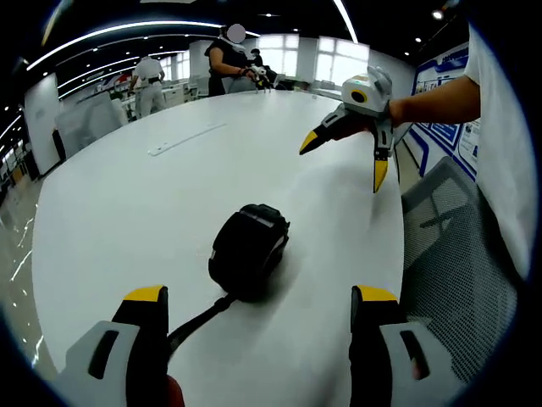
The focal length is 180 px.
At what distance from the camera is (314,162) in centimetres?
41.3

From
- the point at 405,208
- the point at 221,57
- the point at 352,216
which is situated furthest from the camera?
the point at 221,57

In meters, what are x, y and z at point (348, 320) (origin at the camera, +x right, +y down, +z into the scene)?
(0.093, 0.133, 0.161)

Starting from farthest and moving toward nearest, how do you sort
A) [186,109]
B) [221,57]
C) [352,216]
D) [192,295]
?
[221,57], [186,109], [352,216], [192,295]

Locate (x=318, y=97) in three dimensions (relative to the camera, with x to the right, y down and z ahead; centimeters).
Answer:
(47.8, -102.2, 144.0)

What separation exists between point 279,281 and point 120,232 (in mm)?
260

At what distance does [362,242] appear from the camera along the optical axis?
244 mm

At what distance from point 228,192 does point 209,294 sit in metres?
0.179

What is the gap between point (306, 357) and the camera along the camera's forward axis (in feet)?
0.428

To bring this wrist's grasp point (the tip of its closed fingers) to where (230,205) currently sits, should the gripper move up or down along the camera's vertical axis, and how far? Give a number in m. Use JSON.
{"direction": "up", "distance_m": 0.058}

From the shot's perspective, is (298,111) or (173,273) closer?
(173,273)

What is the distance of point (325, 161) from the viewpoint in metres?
0.423

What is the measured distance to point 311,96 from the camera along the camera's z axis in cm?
148.3

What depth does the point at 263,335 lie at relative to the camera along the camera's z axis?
0.481ft

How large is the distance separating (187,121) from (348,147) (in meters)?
0.625

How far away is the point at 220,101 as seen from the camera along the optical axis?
0.981 meters

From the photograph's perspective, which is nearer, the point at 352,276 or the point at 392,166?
the point at 352,276

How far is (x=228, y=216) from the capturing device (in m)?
0.266

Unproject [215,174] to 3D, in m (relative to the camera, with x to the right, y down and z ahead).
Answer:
(-0.105, -0.063, 0.347)

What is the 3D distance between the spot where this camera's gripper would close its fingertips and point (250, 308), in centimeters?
7.6

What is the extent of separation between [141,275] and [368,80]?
1.376ft

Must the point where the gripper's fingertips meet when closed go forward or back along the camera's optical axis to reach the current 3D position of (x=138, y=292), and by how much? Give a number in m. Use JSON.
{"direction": "back", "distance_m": 0.041}

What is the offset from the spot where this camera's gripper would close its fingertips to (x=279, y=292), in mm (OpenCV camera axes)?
(10, 39, 70)

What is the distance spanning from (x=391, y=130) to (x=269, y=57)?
652.3cm

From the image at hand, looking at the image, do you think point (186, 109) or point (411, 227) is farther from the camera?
point (186, 109)

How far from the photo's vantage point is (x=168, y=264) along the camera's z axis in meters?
0.196

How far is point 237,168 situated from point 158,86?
2.579m
